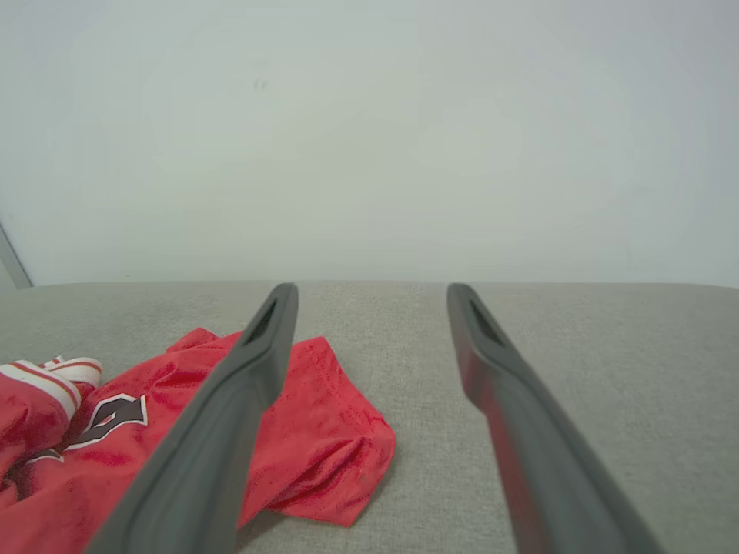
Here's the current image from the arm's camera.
### Give me the depth of the garment at (308, 431). Report lengths in centimeters. No need to be exact. Spell it out.
twenty-four centimetres

### I'd like the distance from the camera to the spot at pixel (188, 263). Report lengths in centimeters. No need to be exact. Spell it out.
seventy-two centimetres

### For this image, is the camera closer to the spot at pixel (102, 331) or not, when compared with the spot at pixel (79, 134)? Write 1 for yes and 0 for no.
1

### Given 40 centimetres, is the spot at pixel (129, 30) nearer the camera than that? Write 1 for yes and 0 for no.
0

